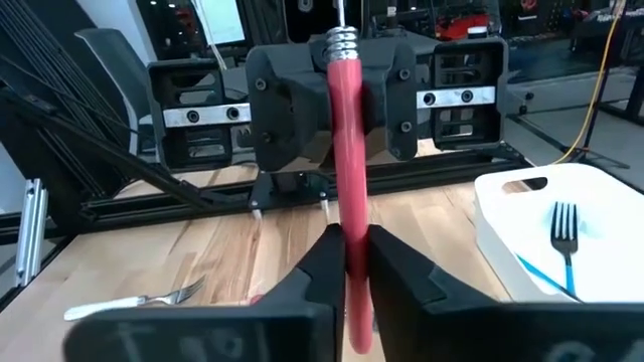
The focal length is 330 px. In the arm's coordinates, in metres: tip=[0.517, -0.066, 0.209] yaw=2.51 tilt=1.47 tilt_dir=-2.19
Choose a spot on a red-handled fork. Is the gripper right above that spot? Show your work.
Red-handled fork: pixel (345, 151)
Where the gripper would land: (359, 236)
Offset right in the picture ≈ -0.003 m
Offset up in the picture ≈ 0.002 m
Picture right, in the arm's axes = (cos(yaw), sin(yaw)) = (cos(2.51), sin(2.51)) = (-0.807, 0.590)
Picture up, in the arm's axes = (-sin(yaw), cos(yaw)) = (-0.590, -0.807)
Move = offset right · picture right + offset up · picture up = -0.003 · (-0.807, 0.590) + 0.002 · (-0.590, -0.807) = (0.001, -0.003) m
New position = tip + move = (0.517, -0.066) + (0.001, -0.003) = (0.518, -0.069) m
Distance to move = √(0.001² + (-0.003)²) = 0.003 m
Lined up (within 0.02 m)? 0.003 < 0.02, so yes
